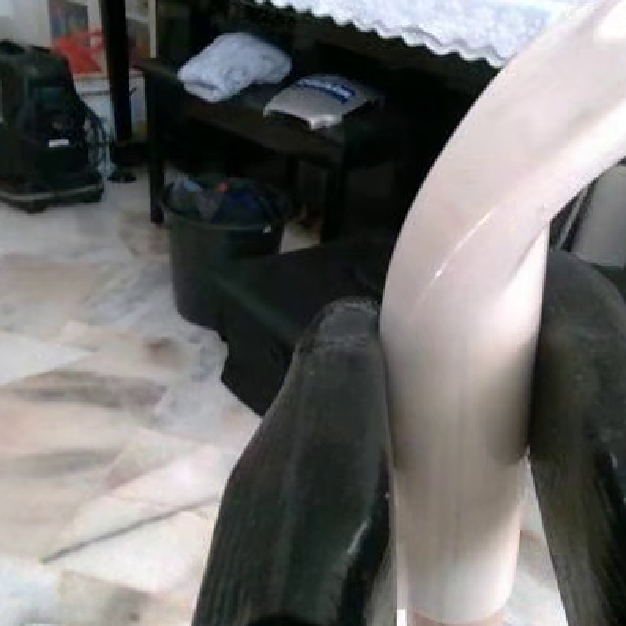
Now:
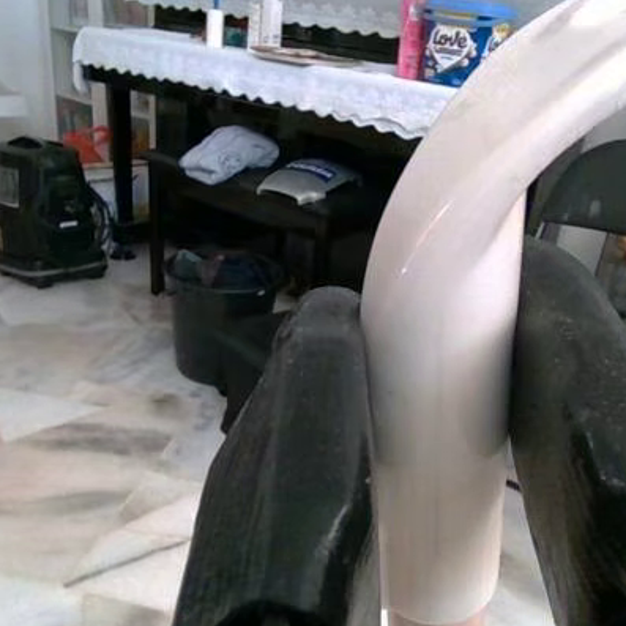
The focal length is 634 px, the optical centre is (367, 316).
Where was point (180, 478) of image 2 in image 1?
[174, 436]
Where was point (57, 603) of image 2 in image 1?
[33, 581]
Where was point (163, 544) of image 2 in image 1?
[153, 514]
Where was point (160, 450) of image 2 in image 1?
[154, 403]
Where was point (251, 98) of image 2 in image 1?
[259, 0]
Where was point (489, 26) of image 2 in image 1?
out of view
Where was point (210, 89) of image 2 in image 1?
out of view
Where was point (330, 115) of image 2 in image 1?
[350, 23]
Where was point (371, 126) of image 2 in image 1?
[398, 38]
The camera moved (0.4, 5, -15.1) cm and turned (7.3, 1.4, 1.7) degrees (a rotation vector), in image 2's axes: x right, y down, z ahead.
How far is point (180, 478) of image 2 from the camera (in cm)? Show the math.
Match in image 1: (174, 436)
Lens distortion: small
Without the rotation = (174, 436) rotated by (-7.3, -1.4, -1.7) degrees = (155, 530)
Parallax in y = 530 − 478 = 52 px
Pixels from centre = 530 − 316 = 214 px
Depth = (focal length × move down − pixels from centre × move ahead) / parallax = (634 × 5 − 214 × (-15.1)) / 52 = (3170 − (-3231.4)) / 52 = 6401.4 / 52 = 123.1 cm
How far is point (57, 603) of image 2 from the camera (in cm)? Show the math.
Match in image 1: (33, 581)
Lens distortion: small
Without the rotation = (33, 581) rotated by (-7.3, -1.4, -1.7) degrees = (0, 698)
Parallax in y = 698 − 603 = 95 px
Pixels from centre = 698 − 316 = 382 px
Depth = (focal length × move down − pixels from centre × move ahead) / parallax = (634 × 5 − 382 × (-15.1)) / 95 = (3170 − (-5768.2)) / 95 = 8938.2 / 95 = 94.1 cm
